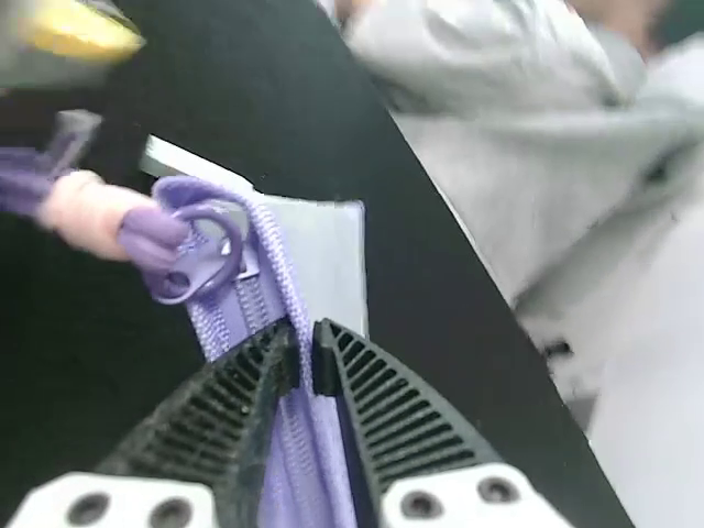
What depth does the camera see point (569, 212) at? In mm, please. 571 millimeters.
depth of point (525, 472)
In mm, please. 391 millimeters.
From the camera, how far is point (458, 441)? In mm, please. 87 millimeters.
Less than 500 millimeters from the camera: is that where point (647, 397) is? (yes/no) No.
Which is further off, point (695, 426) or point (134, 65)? Point (695, 426).
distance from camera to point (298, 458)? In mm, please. 144 millimeters.
